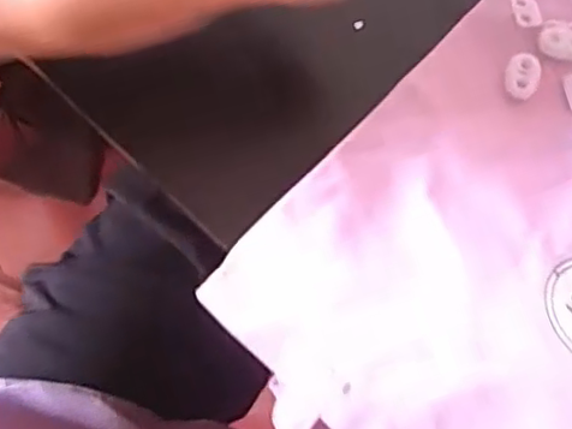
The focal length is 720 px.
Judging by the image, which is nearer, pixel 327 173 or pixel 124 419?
pixel 327 173

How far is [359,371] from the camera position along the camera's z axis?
0.276m

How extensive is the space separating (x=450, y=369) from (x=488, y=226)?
0.203ft

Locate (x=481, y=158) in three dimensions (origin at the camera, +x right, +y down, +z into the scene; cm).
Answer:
(8.4, -2.5, 30.6)

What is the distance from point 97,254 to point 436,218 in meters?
0.283

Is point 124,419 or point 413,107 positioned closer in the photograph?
point 413,107

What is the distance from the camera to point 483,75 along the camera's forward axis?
0.317 metres

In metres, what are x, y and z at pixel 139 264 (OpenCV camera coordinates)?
(-0.097, 0.032, 0.492)

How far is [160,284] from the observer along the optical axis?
1.600 feet

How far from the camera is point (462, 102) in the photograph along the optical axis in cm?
31.3

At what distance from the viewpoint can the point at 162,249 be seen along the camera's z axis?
0.496m

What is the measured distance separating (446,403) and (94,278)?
0.964 feet

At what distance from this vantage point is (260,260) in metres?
0.294

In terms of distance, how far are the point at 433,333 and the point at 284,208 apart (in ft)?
0.251

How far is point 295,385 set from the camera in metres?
0.282

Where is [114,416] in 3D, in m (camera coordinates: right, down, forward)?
(-0.095, 0.111, 0.418)

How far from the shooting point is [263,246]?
29.4 cm

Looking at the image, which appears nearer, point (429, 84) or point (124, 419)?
point (429, 84)

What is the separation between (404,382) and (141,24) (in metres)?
0.159

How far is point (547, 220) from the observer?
29.6 centimetres

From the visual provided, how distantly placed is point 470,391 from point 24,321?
1.031ft
